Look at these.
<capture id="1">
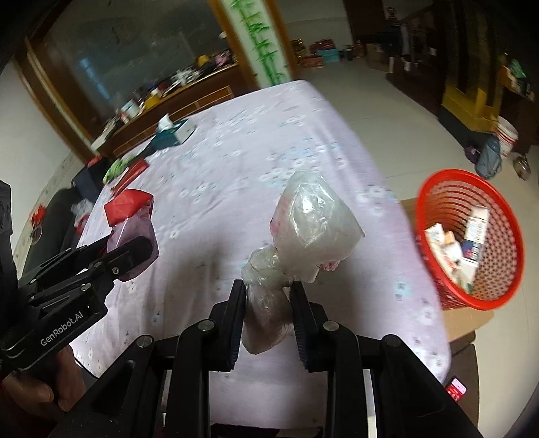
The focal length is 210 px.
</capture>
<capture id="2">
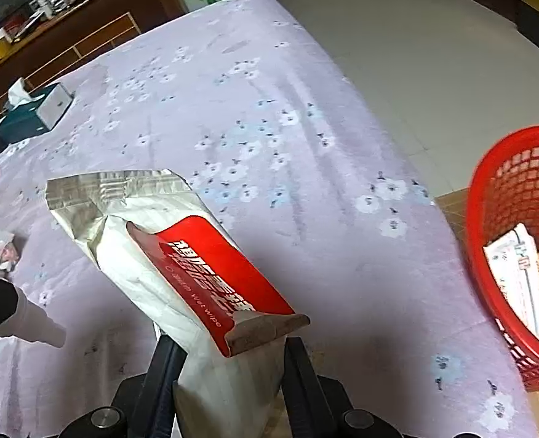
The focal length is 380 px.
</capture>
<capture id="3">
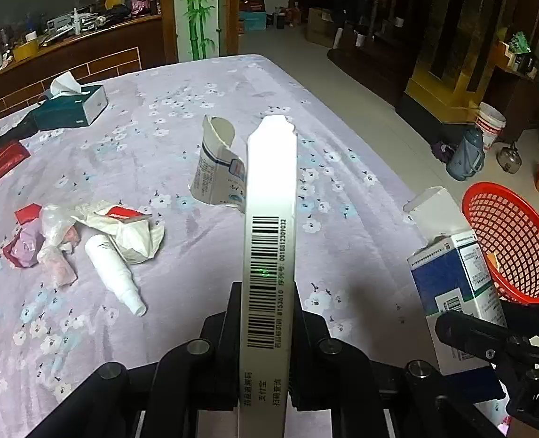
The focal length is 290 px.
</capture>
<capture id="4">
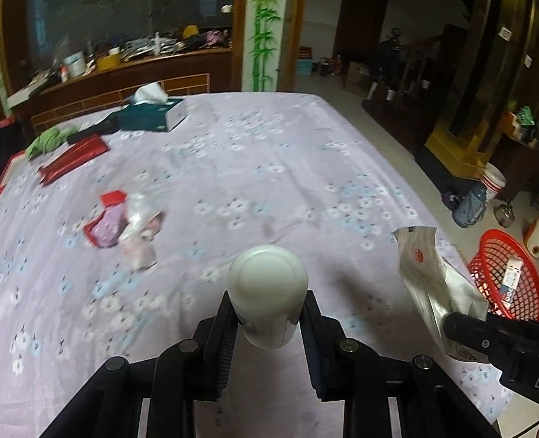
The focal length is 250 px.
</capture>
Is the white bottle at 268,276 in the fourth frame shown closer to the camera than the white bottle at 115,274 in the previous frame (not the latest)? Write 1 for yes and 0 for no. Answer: 1
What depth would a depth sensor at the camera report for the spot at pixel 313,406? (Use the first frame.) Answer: 15.0 cm
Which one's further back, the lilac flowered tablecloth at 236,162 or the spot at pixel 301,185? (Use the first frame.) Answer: the lilac flowered tablecloth at 236,162
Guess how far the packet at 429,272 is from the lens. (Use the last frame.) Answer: 12.9 cm
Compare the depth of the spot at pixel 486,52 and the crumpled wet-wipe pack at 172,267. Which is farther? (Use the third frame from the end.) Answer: the spot at pixel 486,52
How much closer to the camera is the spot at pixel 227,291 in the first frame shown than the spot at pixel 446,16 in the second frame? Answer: 158.7 cm
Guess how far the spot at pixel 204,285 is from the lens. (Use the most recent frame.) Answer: 25.7 cm
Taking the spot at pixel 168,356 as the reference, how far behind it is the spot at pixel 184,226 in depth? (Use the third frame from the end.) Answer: 2.4 cm
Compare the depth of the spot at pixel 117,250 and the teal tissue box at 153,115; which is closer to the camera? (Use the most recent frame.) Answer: the spot at pixel 117,250
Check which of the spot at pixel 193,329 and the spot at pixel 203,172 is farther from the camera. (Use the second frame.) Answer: the spot at pixel 203,172
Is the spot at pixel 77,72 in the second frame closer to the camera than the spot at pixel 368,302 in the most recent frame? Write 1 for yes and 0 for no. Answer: 0
